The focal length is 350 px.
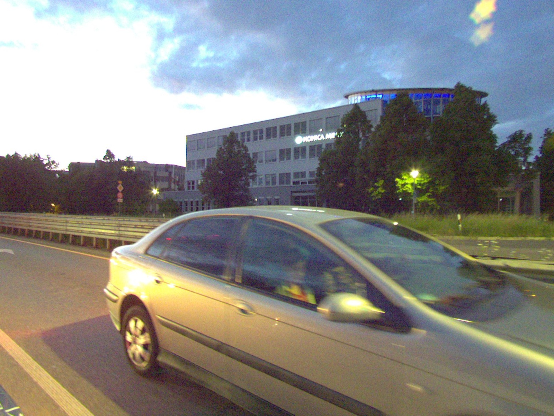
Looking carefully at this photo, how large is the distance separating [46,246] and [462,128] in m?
29.8

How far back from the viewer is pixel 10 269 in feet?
26.4

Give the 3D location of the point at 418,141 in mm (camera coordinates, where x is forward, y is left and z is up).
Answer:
(28214, -11230, 5159)

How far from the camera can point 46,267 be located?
8.28 m

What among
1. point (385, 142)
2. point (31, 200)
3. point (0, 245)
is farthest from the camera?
point (31, 200)

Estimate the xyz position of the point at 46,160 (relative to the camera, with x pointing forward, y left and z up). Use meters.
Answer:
(66.03, 45.73, 9.14)

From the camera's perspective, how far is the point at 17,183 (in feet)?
157

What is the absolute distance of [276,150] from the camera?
5392 cm

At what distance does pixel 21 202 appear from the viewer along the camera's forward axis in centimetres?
4905

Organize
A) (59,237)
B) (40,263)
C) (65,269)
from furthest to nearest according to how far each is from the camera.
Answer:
1. (59,237)
2. (40,263)
3. (65,269)

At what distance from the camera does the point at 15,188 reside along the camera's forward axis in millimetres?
50143

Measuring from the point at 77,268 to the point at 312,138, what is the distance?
4486 cm

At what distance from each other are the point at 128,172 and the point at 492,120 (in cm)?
4516

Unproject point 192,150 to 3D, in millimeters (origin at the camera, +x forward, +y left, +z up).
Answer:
(64250, 15926, 10444)

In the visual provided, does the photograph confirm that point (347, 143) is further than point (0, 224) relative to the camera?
Yes

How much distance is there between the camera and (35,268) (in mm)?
8220

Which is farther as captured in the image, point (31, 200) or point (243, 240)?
point (31, 200)

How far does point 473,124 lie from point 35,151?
72.9 metres

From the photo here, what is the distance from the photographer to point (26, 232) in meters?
16.5

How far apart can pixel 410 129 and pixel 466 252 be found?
96.7 ft

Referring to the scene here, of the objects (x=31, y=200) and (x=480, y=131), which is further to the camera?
(x=31, y=200)

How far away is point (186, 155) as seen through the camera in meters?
65.1

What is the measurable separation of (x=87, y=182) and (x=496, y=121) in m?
62.0
